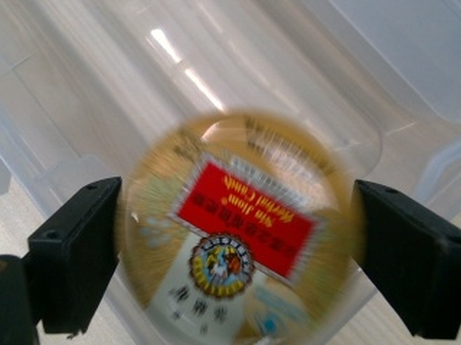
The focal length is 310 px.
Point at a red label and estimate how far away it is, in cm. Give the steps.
Position in the image: (226, 206)
Opposite edges: (192, 188), (302, 251)
Size in the image = √((302 − 192)² + (251 − 188)²) = 127 px
Physical size ≈ 3.2 cm
Depth = focal length × physical size ÷ size in the image = 310 × 3.2 ÷ 127 = 7.8 cm
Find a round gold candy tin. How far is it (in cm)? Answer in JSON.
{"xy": [239, 239], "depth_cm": 7.8}
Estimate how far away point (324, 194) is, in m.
0.08
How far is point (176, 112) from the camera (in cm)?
21.8
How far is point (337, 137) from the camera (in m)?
0.22
